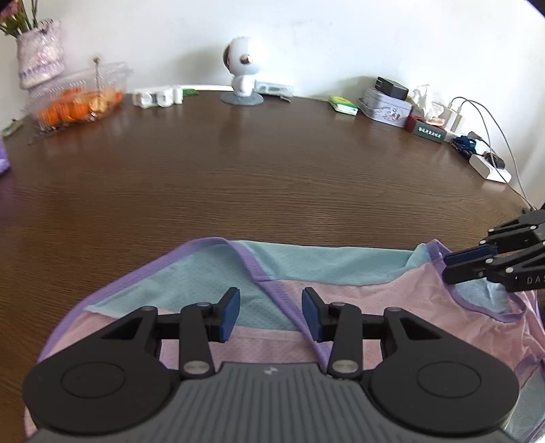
[request] Estimate the distance that separates pixel x=84, y=174 and pixel x=398, y=102. Report lengths in metres. Digits only.
[reply] 0.603
[request] Which of pixel x=130, y=128 and pixel x=150, y=201 is the camera farther from?
[reply] pixel x=130, y=128
[request] What depth would a depth sensor at the camera report for pixel x=82, y=165 in metres? Digits only.
[reply] 0.268
[request] Let me check the distance from pixel x=150, y=201 to pixel x=82, y=165. Report lengths in metres. Digits only.
[reply] 0.150
[request] How far apart, point to point, are pixel x=371, y=180 and pixel x=287, y=84 in metres? Digits only.
[reply] 0.345
